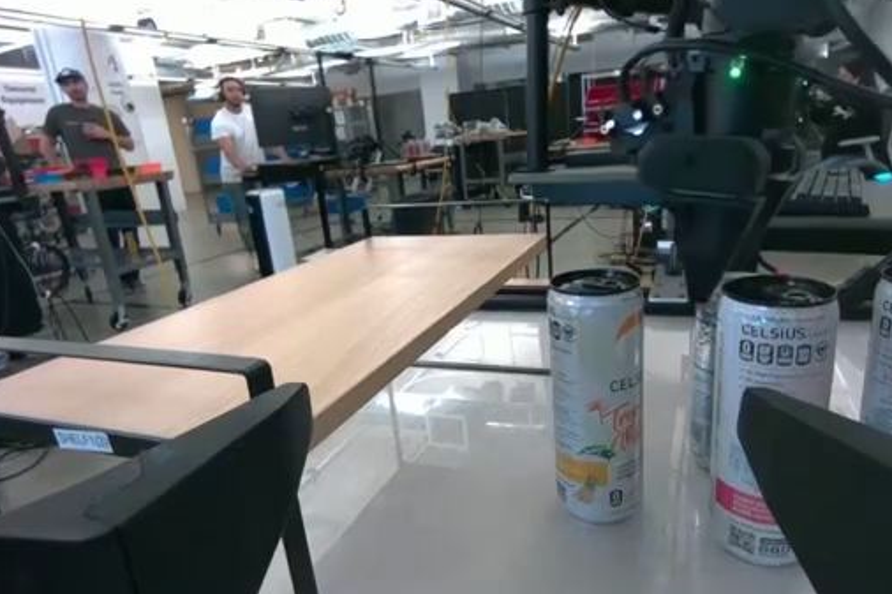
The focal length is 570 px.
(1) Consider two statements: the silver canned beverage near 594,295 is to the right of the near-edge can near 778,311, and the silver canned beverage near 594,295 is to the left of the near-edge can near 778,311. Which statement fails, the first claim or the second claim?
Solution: the first claim
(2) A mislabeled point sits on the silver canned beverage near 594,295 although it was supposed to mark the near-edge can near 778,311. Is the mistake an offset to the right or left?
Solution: left
